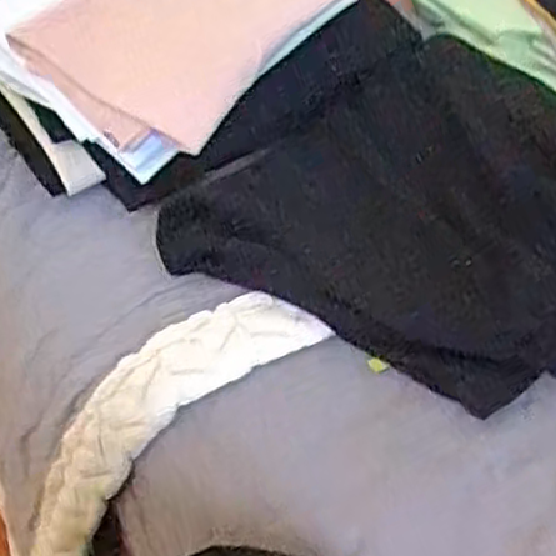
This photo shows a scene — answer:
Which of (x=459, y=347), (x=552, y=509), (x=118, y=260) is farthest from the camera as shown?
(x=118, y=260)

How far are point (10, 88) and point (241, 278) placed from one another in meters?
0.21

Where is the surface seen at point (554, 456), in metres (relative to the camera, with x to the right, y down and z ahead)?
(0.132, 0.085, 0.446)

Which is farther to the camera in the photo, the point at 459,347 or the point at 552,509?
the point at 459,347

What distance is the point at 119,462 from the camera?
0.51 metres

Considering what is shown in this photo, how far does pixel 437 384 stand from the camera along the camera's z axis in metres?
0.47

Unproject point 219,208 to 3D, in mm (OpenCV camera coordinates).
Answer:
(-34, -40, 527)

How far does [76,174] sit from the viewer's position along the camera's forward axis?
22.57 inches

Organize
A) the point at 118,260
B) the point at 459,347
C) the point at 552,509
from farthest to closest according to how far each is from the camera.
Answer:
the point at 118,260 > the point at 459,347 > the point at 552,509

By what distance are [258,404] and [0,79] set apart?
0.28 meters

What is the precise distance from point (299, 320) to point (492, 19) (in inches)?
11.67

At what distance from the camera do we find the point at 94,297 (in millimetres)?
537

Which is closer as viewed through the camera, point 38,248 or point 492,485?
point 492,485

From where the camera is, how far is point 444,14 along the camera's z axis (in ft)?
2.18

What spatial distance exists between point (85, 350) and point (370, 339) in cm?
16.2

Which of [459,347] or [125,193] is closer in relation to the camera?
[459,347]

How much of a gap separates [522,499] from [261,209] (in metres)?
0.21

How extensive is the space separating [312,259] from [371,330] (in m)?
0.05

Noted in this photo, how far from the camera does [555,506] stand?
0.43 meters

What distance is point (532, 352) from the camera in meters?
0.48

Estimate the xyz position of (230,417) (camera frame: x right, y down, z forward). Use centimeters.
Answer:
(-2.4, 7.2, 47.8)

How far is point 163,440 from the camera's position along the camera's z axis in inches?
19.18

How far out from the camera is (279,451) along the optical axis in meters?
0.46
